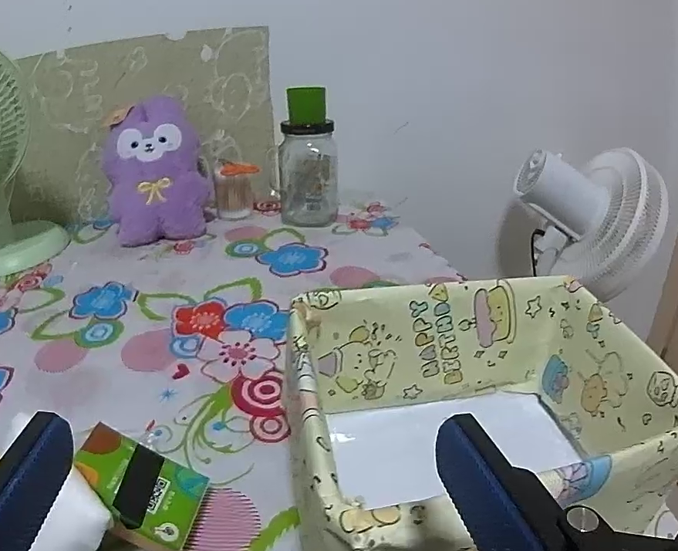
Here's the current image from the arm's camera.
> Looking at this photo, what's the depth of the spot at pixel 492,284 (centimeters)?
About 28.9 centimeters from the camera.
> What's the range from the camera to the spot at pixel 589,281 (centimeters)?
Estimated at 70.5 centimeters.
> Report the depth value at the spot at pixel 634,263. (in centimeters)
It's 64.2 centimeters away.
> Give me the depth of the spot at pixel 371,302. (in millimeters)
Its depth is about 274 millimeters.
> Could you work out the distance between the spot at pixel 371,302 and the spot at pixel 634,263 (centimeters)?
About 58.2 centimeters.
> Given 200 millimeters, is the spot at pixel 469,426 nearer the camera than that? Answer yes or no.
Yes.
